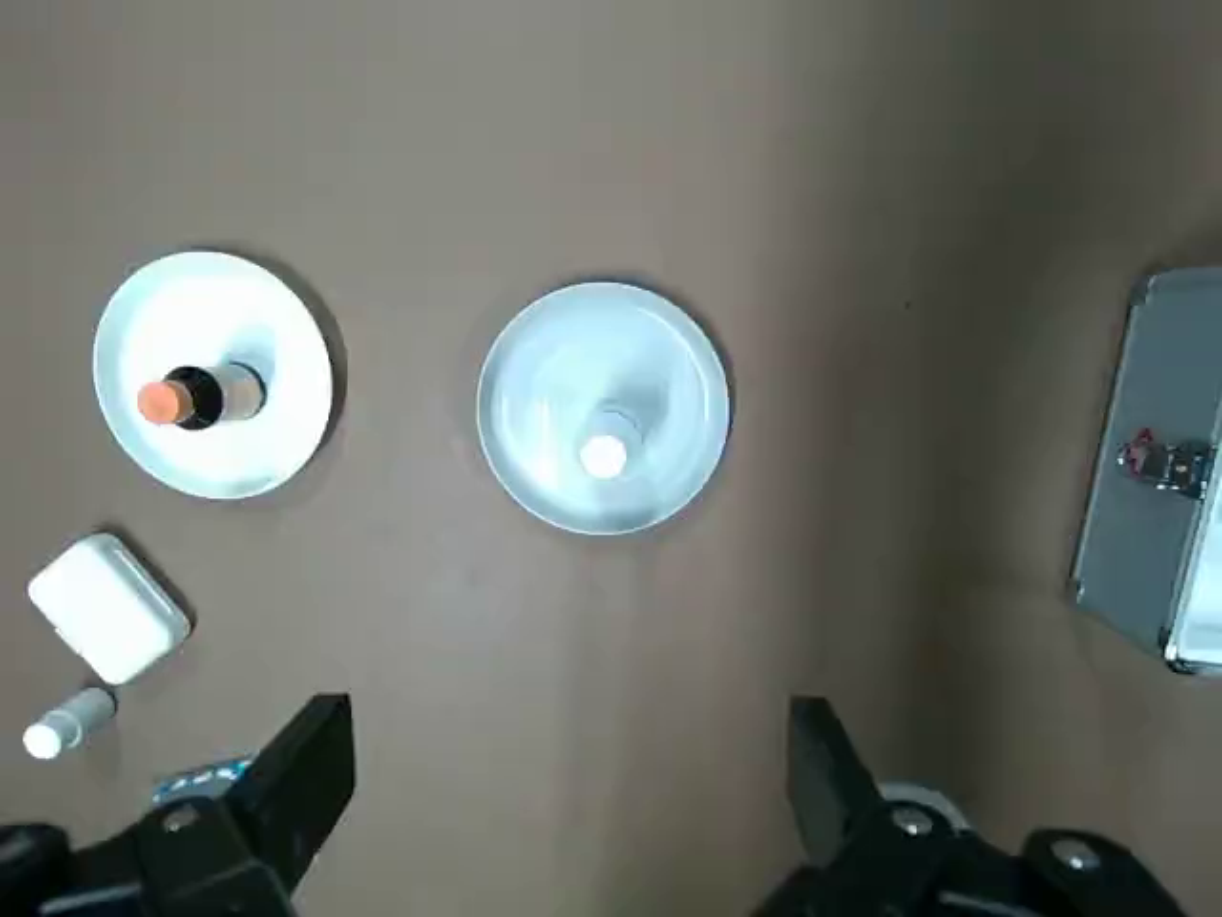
**Question:** Determine the physical width of the outer plate at (193, 306).
**Answer:** 18.3 centimetres

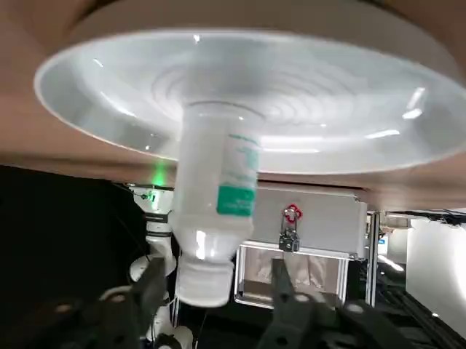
**Question:** Determine the physical width of the white bottle at (211, 216).
**Answer:** 4.2 centimetres

